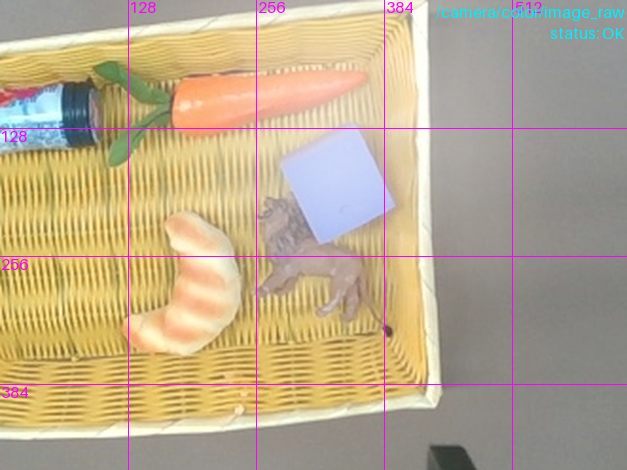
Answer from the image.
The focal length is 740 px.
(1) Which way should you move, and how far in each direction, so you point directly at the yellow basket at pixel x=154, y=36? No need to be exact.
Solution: 6 centimeters to the left and 13 centimeters up
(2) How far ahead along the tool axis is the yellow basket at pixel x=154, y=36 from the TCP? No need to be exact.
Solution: roughly 34 centimeters
